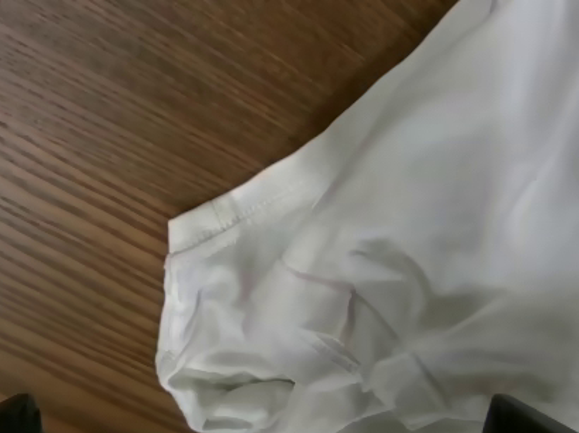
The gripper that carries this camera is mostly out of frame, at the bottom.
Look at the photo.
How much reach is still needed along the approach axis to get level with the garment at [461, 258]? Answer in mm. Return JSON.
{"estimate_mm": 101}

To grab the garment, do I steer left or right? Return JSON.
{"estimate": "right"}

